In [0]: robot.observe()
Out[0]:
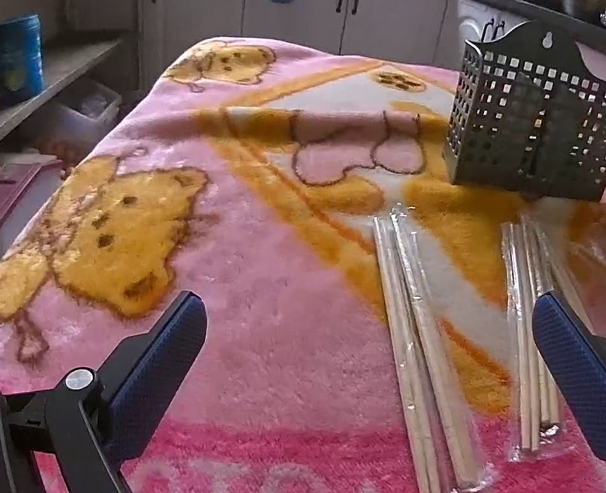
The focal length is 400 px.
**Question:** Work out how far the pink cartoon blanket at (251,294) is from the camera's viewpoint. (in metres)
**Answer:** 0.231 meters

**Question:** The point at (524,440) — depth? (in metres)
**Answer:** 0.158 meters

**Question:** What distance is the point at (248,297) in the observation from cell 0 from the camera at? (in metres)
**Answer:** 0.229 meters

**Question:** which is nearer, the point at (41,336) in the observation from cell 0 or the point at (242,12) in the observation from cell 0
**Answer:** the point at (41,336) in the observation from cell 0

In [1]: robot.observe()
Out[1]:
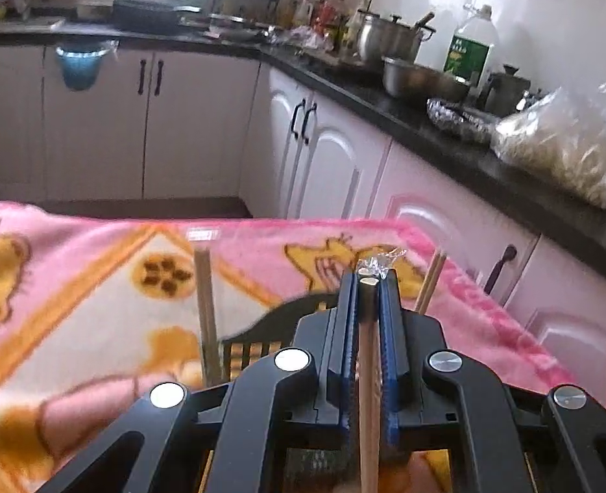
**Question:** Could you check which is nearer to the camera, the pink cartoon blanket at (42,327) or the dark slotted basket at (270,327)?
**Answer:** the dark slotted basket

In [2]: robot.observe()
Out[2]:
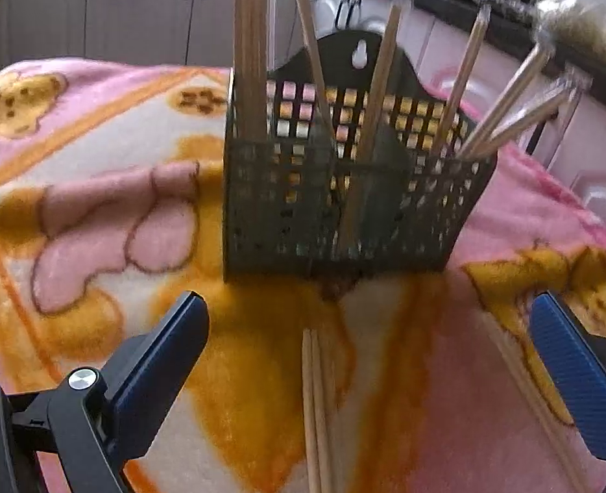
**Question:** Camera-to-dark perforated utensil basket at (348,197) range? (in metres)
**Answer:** 0.249 meters

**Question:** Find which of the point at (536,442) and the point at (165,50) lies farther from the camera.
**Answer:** the point at (165,50)

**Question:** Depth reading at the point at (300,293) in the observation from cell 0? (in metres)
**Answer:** 0.234 meters

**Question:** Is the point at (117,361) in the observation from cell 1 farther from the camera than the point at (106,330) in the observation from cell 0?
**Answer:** yes

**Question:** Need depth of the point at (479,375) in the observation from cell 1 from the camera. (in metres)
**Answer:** 0.072 meters

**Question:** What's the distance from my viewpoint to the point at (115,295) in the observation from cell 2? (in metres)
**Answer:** 0.246 meters

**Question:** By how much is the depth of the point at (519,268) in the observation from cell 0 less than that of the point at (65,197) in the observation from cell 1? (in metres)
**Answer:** 1.113 meters

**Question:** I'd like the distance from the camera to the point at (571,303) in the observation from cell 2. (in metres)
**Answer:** 0.302 meters

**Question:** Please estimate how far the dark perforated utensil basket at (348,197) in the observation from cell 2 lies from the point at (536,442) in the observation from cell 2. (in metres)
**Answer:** 0.203 meters

